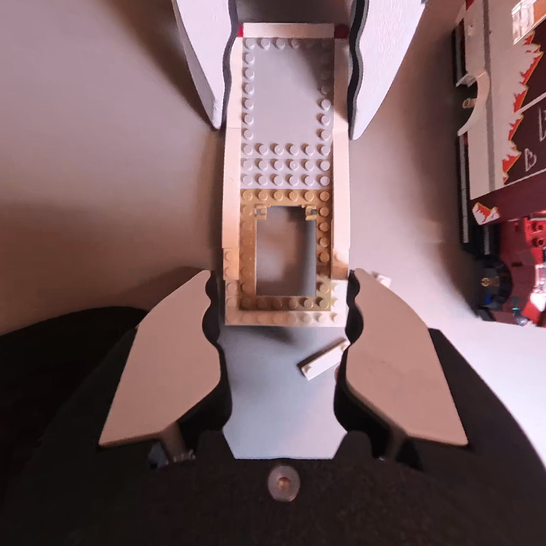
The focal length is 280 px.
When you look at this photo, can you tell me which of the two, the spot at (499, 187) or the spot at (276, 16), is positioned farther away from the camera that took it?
spot at (276, 16)
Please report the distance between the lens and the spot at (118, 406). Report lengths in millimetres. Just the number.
66
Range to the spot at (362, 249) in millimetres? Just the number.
163
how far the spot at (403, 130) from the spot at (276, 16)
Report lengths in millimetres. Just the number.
96
